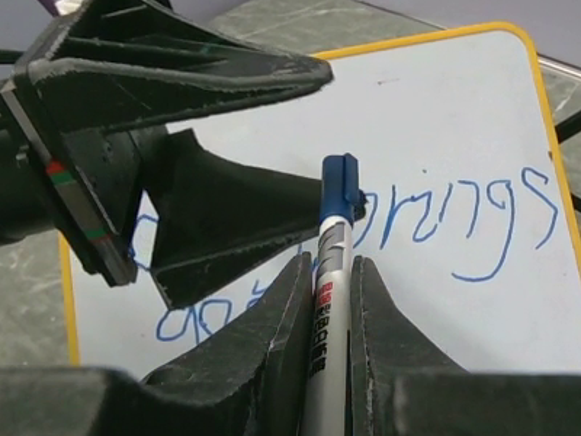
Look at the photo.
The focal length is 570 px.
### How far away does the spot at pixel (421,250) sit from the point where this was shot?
376 millimetres

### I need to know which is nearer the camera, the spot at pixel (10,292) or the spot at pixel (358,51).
The spot at pixel (358,51)

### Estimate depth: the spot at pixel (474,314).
365 millimetres

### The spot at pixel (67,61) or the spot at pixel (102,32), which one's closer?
The spot at pixel (67,61)

